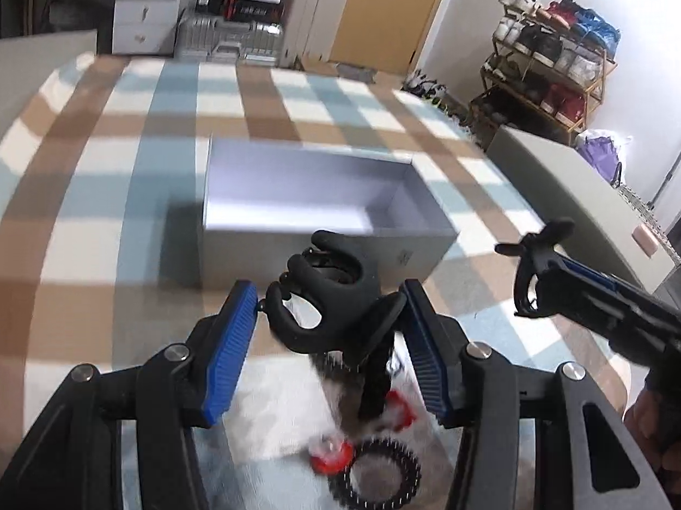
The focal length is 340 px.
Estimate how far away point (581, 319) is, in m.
0.104
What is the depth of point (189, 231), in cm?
25.0
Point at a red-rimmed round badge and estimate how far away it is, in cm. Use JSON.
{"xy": [330, 453], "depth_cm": 14.3}
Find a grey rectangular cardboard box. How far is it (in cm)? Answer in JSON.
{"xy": [270, 193], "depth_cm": 28.9}
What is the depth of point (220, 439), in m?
0.144
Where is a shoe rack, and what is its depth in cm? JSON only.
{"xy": [594, 94], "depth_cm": 112.4}
